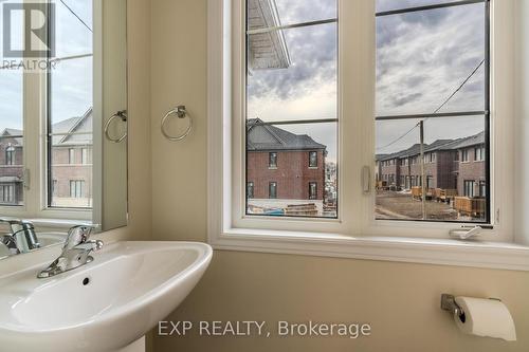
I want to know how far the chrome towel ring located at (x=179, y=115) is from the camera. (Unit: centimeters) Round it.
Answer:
139
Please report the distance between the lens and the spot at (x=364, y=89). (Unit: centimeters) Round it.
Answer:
129
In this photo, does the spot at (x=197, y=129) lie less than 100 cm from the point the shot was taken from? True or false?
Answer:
False
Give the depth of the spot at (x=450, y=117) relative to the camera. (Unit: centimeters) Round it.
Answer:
126
